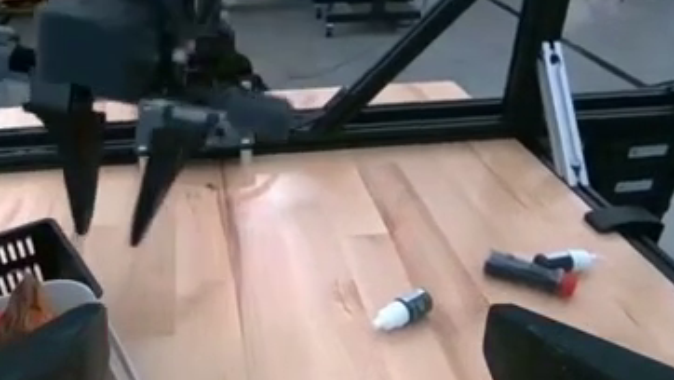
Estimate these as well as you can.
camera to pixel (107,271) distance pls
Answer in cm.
46.3 centimeters.
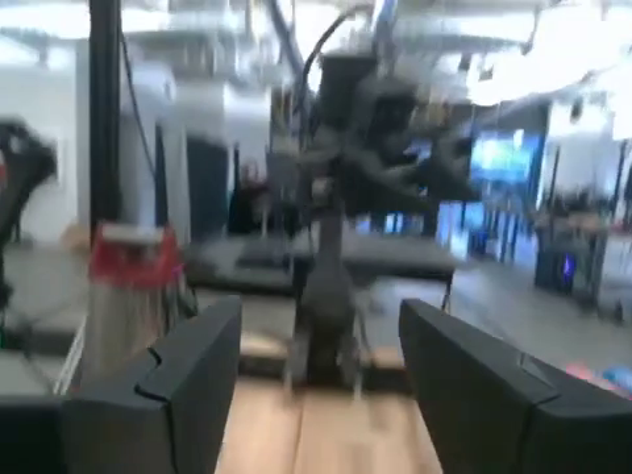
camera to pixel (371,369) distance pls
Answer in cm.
70.4 centimeters.
